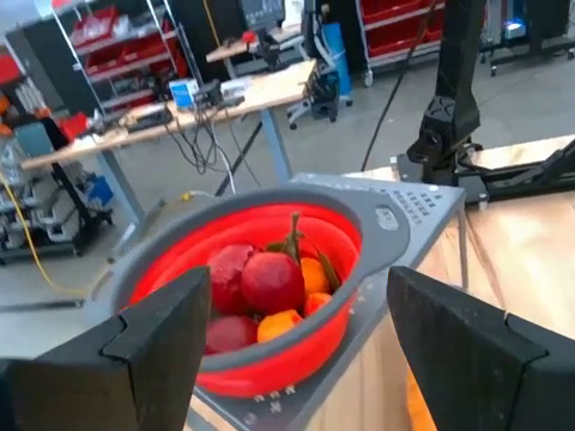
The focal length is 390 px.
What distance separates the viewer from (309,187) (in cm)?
34.1

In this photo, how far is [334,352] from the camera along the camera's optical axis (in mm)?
286

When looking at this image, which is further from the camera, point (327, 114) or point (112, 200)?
point (327, 114)

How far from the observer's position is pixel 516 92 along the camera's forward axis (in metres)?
2.990

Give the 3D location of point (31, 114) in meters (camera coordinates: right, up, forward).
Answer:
(-1.546, 0.612, 2.251)

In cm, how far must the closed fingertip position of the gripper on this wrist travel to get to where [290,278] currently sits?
18.0

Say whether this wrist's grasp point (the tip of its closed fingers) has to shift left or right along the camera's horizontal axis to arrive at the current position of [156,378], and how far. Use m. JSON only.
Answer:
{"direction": "left", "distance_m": 0.027}

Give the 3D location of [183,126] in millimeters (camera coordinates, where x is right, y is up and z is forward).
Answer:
(-533, 457, 1967)

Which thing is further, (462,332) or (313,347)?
(313,347)

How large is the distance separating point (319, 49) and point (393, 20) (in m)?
0.913

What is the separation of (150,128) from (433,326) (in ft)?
7.077

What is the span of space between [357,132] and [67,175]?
2.256 metres

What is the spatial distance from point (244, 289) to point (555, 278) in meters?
0.400

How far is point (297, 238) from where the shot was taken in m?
0.343

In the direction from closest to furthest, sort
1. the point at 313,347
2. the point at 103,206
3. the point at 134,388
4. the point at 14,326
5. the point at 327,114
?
the point at 134,388, the point at 313,347, the point at 14,326, the point at 103,206, the point at 327,114

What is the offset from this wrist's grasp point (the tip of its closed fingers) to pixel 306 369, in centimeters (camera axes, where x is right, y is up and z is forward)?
(0.7, -7.8, 13.8)

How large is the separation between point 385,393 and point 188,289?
15.29 inches

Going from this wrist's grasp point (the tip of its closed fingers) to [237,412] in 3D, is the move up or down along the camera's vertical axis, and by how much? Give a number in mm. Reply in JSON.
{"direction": "down", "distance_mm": 116}

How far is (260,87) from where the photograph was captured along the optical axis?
2.100 meters

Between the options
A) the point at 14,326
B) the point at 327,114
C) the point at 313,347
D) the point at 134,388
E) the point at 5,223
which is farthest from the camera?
the point at 327,114

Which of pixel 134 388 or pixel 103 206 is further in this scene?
pixel 103 206

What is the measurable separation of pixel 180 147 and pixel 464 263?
3.722 meters

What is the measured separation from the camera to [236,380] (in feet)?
0.749

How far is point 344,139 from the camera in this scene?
10.425 ft

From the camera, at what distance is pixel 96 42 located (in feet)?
13.500

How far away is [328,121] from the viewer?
3617 mm

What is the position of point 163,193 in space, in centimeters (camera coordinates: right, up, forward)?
(-102.8, 18.3, 316.0)
